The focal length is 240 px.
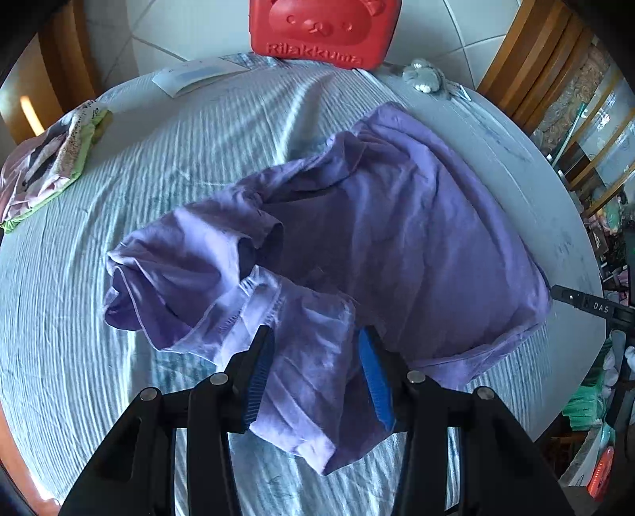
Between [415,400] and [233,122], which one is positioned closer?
[415,400]

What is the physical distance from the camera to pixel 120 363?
160 millimetres

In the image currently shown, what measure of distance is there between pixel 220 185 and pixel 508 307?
1.191ft

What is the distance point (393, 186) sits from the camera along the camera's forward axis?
26.2 centimetres

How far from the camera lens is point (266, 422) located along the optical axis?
12.4 centimetres

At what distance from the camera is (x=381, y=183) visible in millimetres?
262

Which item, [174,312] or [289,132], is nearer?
[174,312]

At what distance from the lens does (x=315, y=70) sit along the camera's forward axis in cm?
39.0

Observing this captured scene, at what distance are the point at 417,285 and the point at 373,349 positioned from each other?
14.5cm

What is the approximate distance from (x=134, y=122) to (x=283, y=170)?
0.33m

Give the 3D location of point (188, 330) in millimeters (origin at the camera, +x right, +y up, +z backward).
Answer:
(-98, -47, -170)

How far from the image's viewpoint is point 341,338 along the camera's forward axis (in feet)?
0.46

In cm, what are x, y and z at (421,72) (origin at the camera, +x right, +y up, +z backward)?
(24.6, 45.4, -38.6)

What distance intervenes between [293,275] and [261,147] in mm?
178

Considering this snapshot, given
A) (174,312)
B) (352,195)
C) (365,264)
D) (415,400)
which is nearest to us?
(415,400)

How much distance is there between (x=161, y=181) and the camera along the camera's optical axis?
236 millimetres

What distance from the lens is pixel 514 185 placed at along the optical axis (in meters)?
0.34

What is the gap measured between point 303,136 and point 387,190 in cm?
13.2

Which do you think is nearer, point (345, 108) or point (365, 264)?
point (365, 264)

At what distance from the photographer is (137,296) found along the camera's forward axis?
6.10 inches

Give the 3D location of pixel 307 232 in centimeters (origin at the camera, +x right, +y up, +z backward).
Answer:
(-0.7, 3.4, -22.0)

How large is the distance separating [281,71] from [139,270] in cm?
45.8

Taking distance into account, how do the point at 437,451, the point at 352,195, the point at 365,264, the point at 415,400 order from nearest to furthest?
1. the point at 437,451
2. the point at 415,400
3. the point at 365,264
4. the point at 352,195
